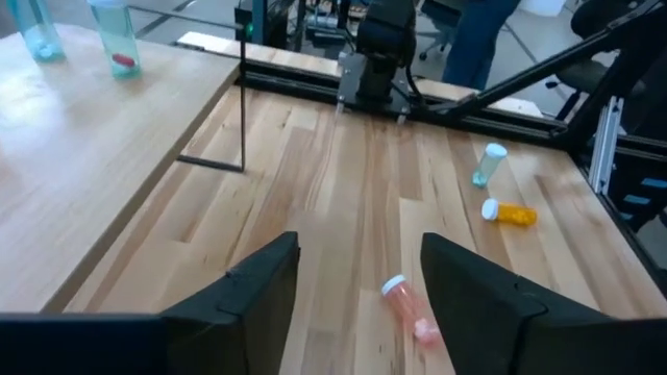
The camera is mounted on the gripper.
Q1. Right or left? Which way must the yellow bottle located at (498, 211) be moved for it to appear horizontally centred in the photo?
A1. Left

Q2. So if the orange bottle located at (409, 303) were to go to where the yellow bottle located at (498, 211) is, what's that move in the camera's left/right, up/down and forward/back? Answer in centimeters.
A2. Right by 13.4 centimeters / up by 8.4 centimeters / forward by 9.3 centimeters

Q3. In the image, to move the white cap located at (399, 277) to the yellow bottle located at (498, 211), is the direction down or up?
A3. Up

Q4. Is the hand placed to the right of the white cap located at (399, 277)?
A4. No

